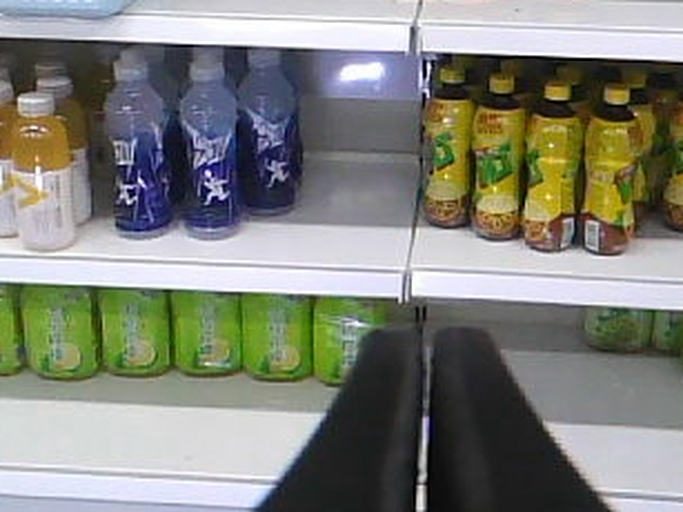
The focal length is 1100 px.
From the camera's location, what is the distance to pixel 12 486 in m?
1.39

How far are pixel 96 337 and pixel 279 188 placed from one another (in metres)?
0.34

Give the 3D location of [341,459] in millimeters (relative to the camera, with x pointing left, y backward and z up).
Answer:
(0, -91, -16)

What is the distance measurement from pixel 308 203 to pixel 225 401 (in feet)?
0.94

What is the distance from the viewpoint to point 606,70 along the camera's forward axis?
125.2 cm

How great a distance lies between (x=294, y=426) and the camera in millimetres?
1451

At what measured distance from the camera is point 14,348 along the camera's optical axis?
1555mm

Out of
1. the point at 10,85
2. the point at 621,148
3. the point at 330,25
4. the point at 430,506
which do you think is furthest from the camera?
the point at 10,85

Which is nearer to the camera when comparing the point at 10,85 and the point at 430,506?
the point at 430,506

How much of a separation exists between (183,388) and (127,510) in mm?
180

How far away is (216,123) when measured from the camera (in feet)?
4.28

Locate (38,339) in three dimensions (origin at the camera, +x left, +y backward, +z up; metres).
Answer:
(0.402, -1.532, -0.108)

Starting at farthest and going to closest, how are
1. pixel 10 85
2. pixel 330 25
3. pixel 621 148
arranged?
pixel 10 85, pixel 621 148, pixel 330 25

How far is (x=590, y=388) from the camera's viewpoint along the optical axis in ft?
4.89

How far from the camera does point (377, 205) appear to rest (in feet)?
4.72

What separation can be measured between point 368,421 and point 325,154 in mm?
1509

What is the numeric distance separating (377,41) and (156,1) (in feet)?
0.86

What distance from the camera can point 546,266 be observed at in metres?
1.27

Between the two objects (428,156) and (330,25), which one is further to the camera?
(428,156)

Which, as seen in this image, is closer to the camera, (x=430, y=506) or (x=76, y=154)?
(x=430, y=506)

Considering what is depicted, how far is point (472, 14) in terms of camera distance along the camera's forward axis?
1180mm

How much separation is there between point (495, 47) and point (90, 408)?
732 mm

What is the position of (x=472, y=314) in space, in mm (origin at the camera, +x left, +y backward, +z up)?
(-195, -1652, -89)
